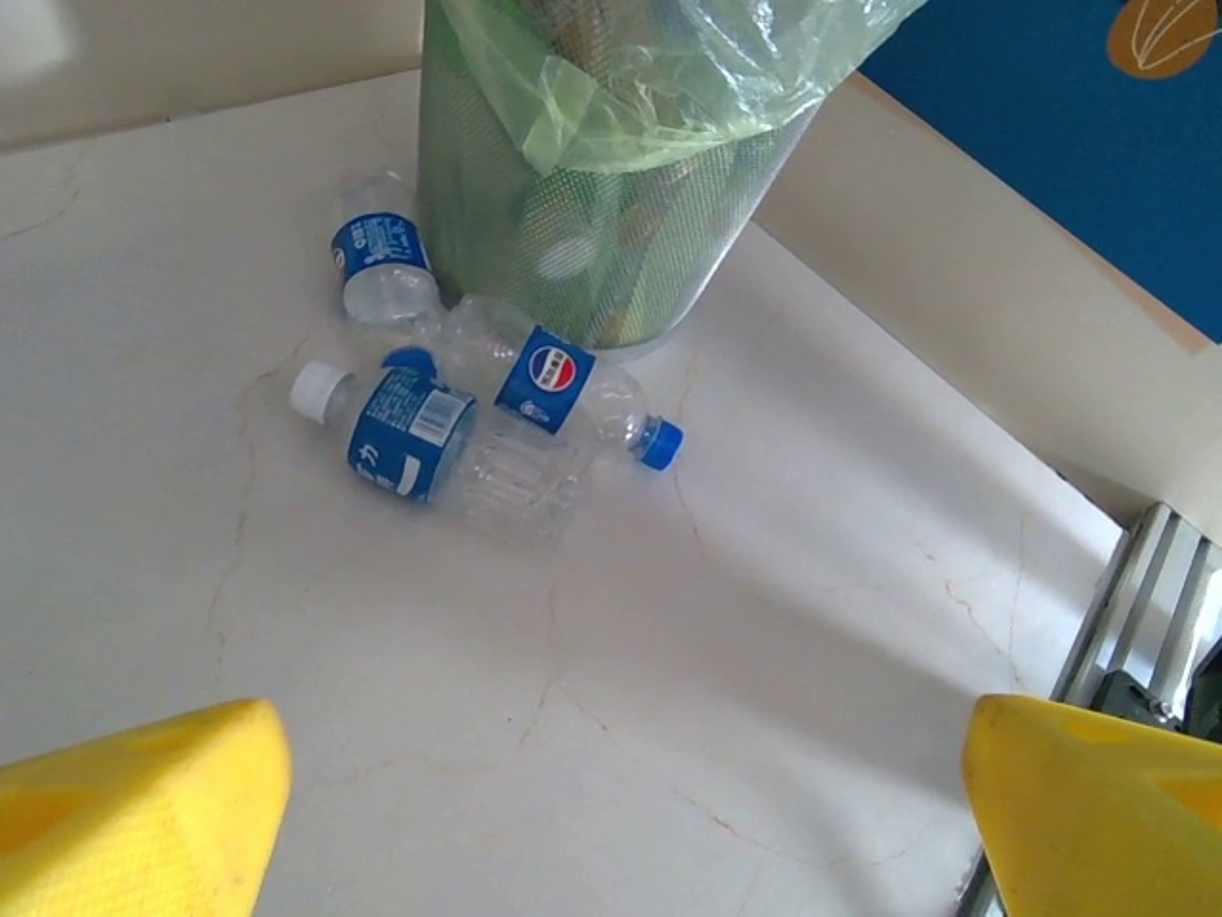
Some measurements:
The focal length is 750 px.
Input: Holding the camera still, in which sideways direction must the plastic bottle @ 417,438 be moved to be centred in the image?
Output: right
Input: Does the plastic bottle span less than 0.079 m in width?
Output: yes
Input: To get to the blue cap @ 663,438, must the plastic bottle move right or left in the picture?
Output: right
